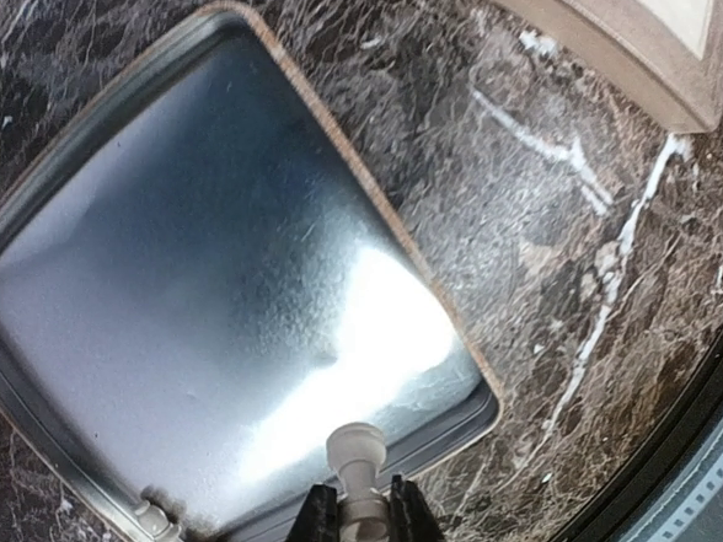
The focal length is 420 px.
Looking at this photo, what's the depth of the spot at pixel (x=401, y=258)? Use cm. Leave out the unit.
13.6
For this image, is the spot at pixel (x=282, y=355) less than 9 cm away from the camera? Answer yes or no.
no
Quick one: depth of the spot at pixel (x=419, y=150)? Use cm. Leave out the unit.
13.2
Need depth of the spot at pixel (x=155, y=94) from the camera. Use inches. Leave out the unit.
4.7
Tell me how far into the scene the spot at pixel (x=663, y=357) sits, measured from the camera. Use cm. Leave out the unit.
16.3
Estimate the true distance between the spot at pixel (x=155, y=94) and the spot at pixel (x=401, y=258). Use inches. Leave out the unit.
3.9
